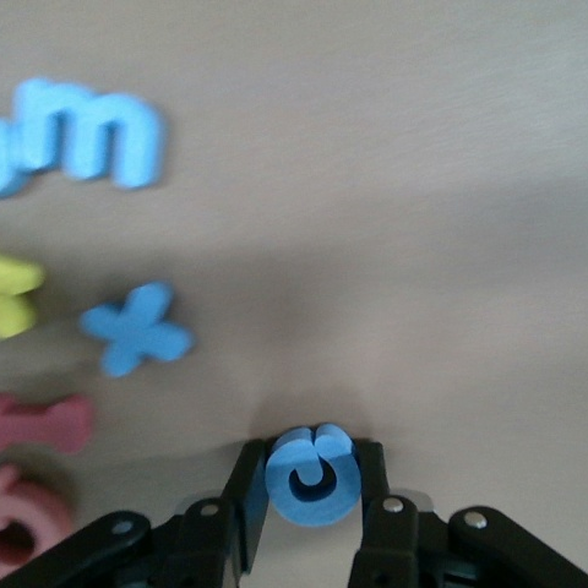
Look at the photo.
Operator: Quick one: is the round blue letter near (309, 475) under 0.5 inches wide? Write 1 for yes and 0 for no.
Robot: 0
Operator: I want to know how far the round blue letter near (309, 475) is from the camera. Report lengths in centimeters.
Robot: 14.2 centimeters
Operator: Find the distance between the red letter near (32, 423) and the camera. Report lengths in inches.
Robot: 5.7 inches
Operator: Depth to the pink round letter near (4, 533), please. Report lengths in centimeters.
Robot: 15.5 centimeters
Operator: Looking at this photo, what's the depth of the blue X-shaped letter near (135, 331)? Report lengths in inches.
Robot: 5.5 inches
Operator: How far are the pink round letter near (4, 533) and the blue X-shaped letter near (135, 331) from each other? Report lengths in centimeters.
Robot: 8.5 centimeters
